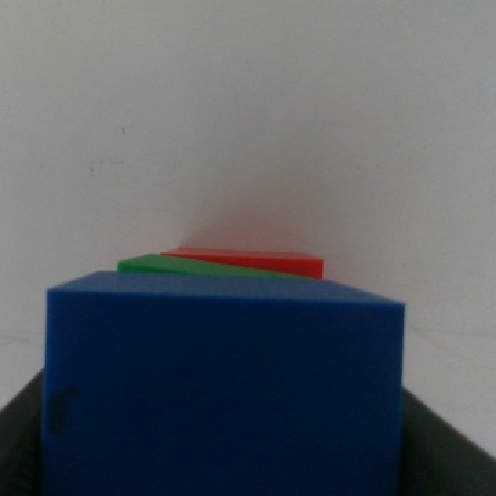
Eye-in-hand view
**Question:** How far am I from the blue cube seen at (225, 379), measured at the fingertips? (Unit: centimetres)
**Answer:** Approximately 2.7 centimetres.

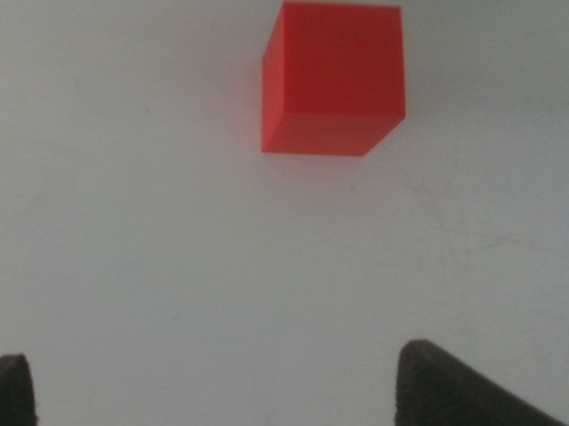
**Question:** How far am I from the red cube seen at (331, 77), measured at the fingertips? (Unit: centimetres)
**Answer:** Approximately 15.6 centimetres.

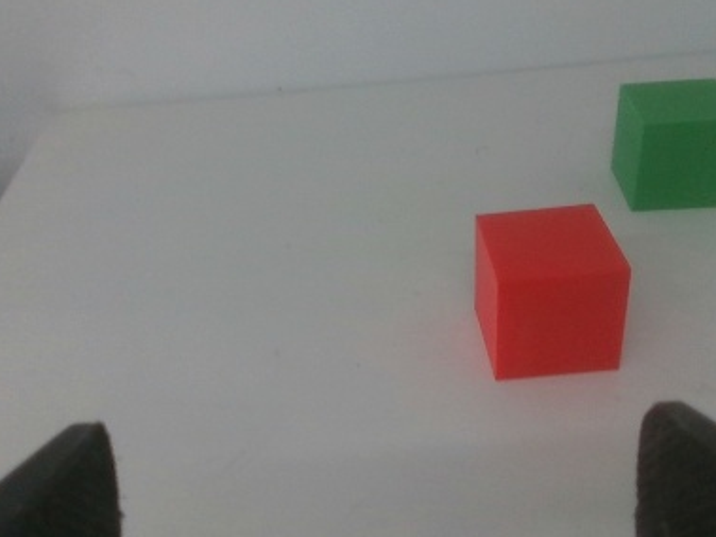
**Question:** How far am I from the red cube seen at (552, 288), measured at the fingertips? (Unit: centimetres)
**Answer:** Approximately 20.8 centimetres.

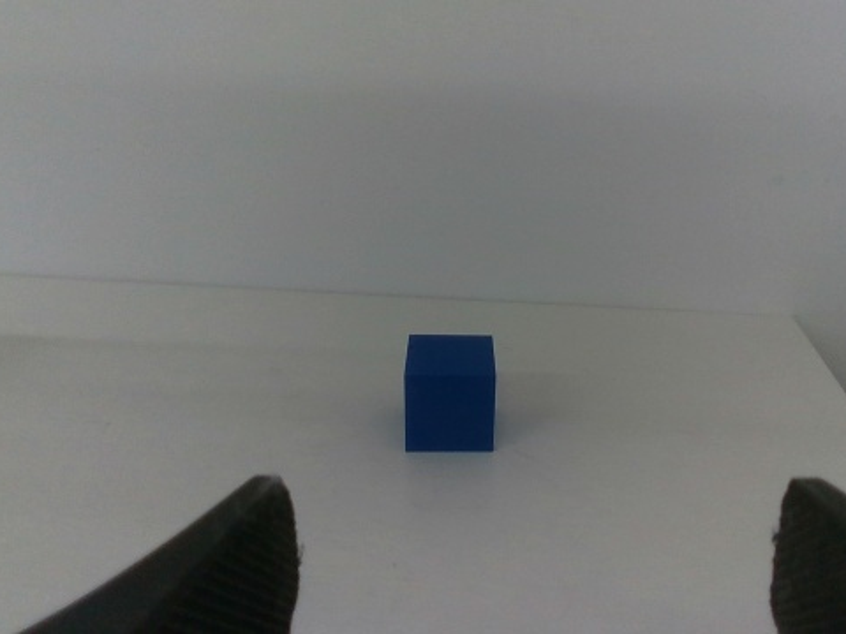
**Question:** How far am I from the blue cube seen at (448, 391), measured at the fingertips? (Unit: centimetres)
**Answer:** Approximately 31.7 centimetres.

